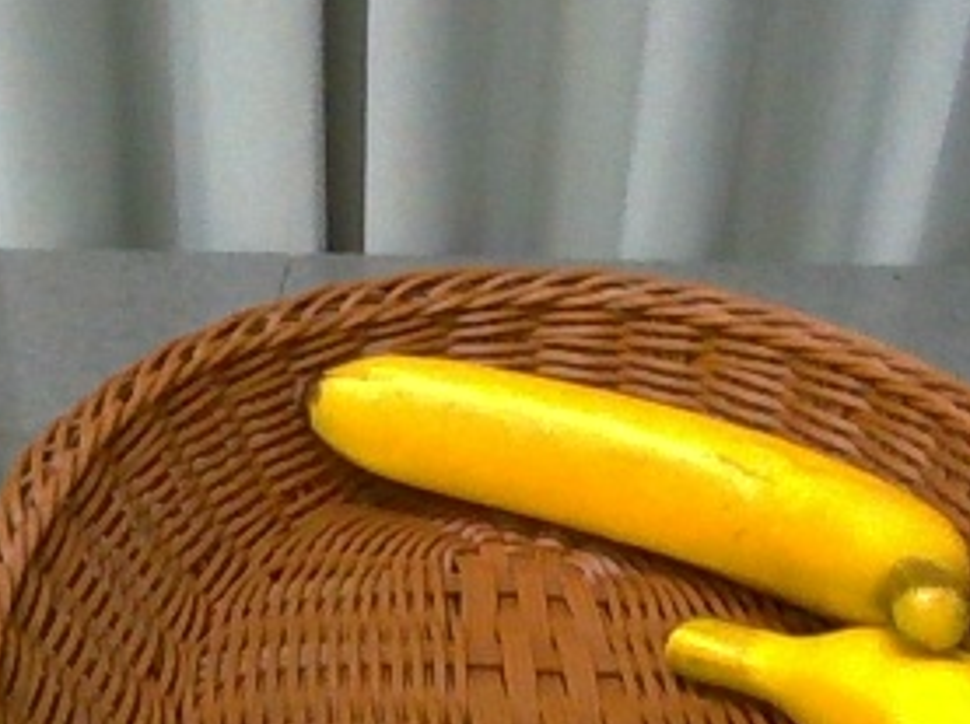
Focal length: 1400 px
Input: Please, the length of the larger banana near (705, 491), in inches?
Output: 7 in.
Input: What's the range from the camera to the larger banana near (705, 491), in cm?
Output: 36 cm.
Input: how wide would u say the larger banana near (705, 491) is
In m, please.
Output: 0.04 m.
